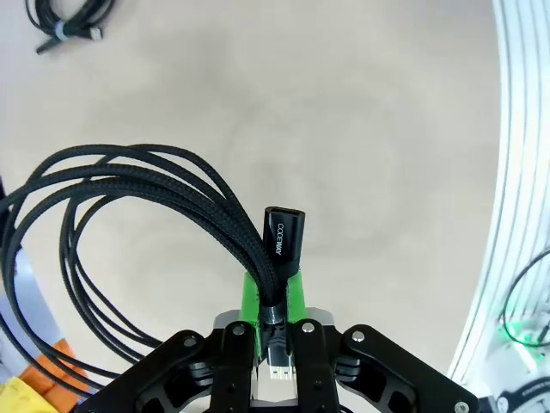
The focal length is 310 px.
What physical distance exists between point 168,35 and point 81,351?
0.49 metres

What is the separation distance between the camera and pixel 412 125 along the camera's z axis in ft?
0.74

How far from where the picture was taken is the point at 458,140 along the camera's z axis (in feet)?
0.73

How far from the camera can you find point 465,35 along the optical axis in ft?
0.62

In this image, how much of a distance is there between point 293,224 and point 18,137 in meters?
0.37

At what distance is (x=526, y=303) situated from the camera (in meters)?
0.42

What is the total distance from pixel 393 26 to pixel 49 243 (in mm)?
454

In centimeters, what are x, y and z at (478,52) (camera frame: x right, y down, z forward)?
(16.8, -13.2, 19.2)

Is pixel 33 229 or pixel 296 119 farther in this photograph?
pixel 33 229

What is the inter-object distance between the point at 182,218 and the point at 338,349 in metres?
0.22

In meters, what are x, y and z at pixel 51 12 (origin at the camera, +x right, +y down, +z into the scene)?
(-0.235, -0.211, 0.216)

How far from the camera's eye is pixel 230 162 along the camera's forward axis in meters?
0.26

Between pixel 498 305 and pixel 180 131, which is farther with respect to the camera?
pixel 498 305

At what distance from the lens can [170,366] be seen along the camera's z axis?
0.09 metres

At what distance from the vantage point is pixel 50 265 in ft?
1.16

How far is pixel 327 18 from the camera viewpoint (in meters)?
0.20

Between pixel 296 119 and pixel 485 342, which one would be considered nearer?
pixel 296 119
